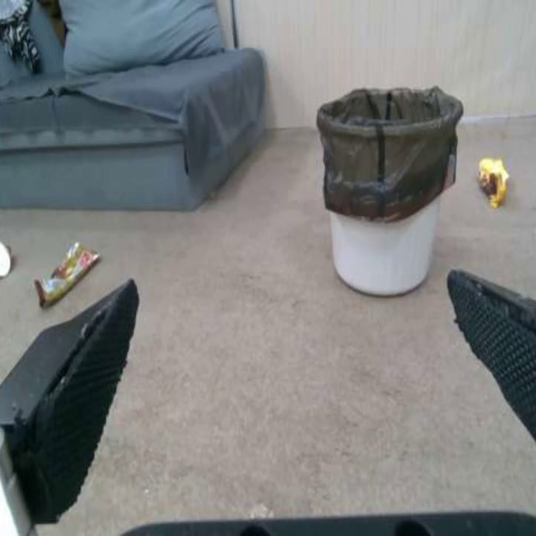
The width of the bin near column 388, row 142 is 21.9 cm.
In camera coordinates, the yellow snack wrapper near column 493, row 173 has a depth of 102.2 cm.
